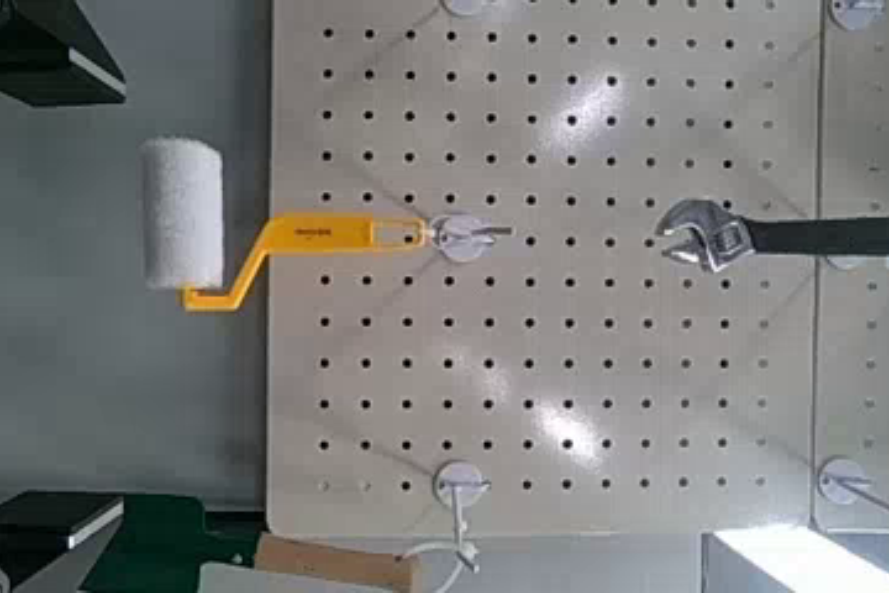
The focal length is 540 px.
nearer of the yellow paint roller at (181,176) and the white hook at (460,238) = the yellow paint roller
